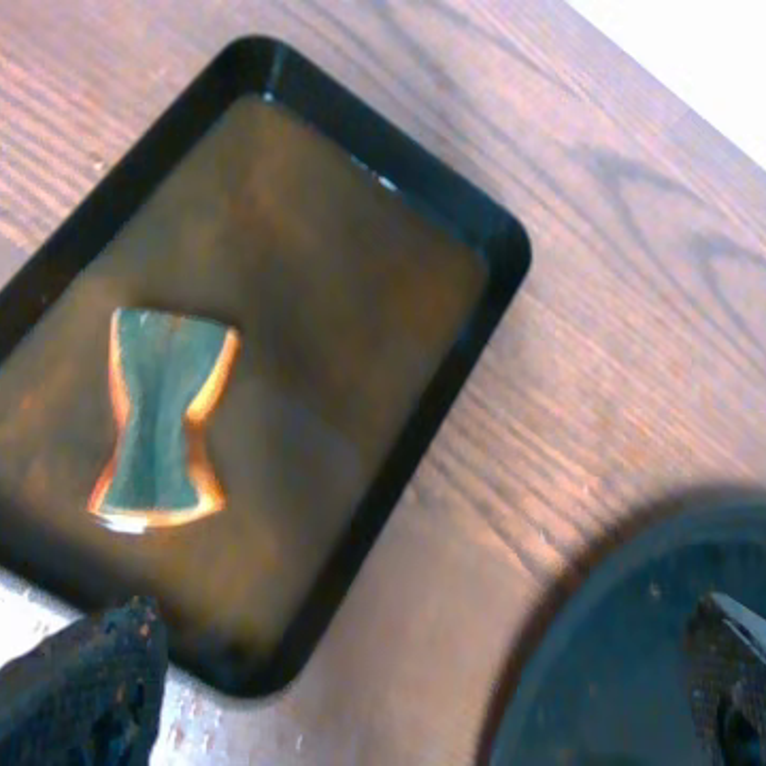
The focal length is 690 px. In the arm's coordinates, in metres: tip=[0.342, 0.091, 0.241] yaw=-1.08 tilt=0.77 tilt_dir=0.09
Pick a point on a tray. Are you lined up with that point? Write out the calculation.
Tray: pixel (279, 222)
Spot straight below the gripper: (229, 576)
Offset right in the image ~ 0.012 m
Offset up in the image ~ 0.180 m
Image right, in the arm's axes = (cos(yaw), sin(yaw)) = (cos(-1.08), sin(-1.08)) = (0.471, -0.882)
Image up, in the arm's axes = (-sin(yaw), cos(yaw)) = (0.882, 0.471)
Move = offset right * image right + offset up * image up = 0.012 * (0.471, -0.882) + 0.180 * (0.882, 0.471) = (0.164, 0.074) m
Goal = tip + move = (0.342, 0.091) + (0.164, 0.074) = (0.506, 0.165) m
Distance to move = sqrt(0.164**2 + 0.074**2) = 0.180 m
Lined up (within 0.02 m)? 0.180 >= 0.02, so no
